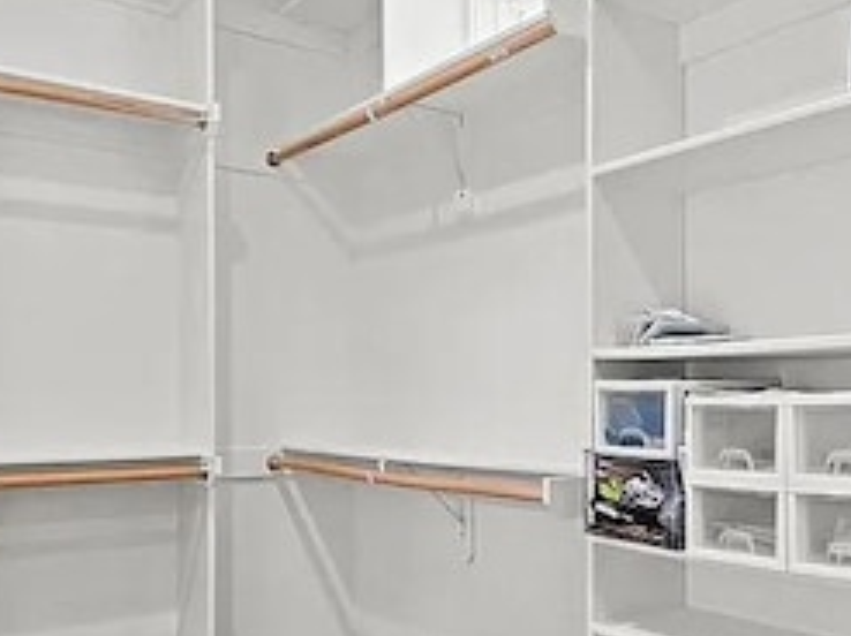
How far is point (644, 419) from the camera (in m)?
2.01
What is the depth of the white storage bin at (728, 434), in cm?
185.4
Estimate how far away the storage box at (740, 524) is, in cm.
186.4
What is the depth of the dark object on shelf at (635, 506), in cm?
197.4
